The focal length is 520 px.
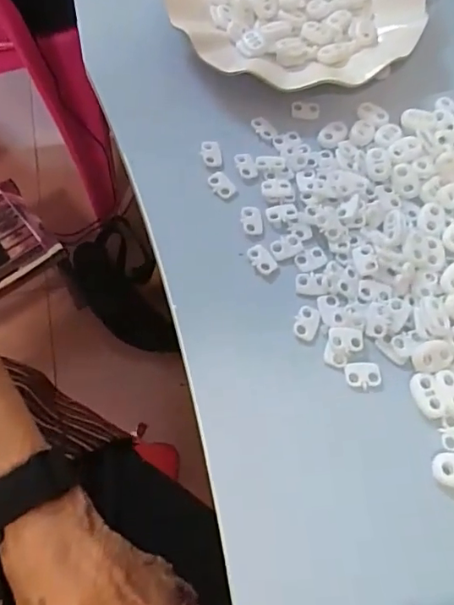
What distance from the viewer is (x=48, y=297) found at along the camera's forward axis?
3.489 feet

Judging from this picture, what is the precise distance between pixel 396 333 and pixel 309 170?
4.35 inches

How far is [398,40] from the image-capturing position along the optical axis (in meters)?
0.334

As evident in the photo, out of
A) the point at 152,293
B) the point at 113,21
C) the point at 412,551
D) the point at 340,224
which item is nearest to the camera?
the point at 412,551

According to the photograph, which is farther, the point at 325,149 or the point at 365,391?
the point at 325,149

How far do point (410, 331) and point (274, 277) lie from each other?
0.076 m

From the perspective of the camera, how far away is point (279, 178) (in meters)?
0.311

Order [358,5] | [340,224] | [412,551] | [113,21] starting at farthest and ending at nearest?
[113,21] > [358,5] > [340,224] > [412,551]

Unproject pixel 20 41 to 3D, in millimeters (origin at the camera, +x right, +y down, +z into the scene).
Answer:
(-314, -397, 746)

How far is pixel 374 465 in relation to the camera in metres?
0.256

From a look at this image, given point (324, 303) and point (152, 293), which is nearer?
point (324, 303)

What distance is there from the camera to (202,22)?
344mm

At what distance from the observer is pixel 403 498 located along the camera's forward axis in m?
0.251

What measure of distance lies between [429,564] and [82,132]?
2.974ft

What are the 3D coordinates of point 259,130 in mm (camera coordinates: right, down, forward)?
(21, -111, 324)

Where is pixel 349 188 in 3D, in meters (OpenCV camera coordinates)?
(0.072, -0.068, 0.302)

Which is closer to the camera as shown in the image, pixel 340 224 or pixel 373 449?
pixel 373 449

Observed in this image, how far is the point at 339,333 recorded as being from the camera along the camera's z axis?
0.900 ft

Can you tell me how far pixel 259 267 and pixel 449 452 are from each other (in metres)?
0.129

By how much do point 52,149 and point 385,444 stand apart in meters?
1.463

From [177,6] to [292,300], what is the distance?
0.226m

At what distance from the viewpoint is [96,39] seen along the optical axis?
0.405m

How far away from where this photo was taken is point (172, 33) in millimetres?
366
